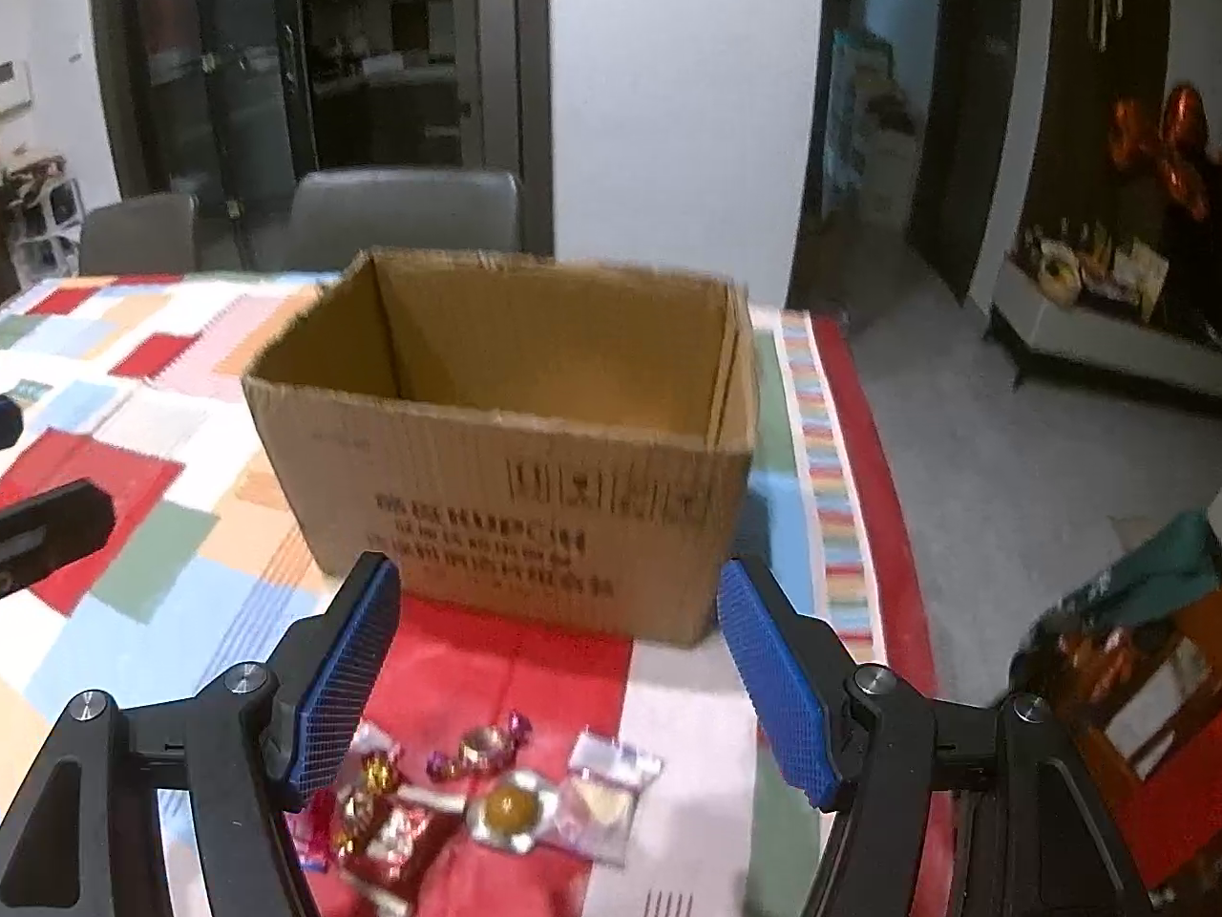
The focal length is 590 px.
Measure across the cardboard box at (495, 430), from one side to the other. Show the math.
Physical size: about 20.3 cm
Edge pixels: (466, 604), (524, 257)
Size in the image = sqrt((524 - 466)^2 + (604 - 257)^2) = 352 px
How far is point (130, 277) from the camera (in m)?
0.795
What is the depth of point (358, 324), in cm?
35.7
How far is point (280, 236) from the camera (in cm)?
173.1
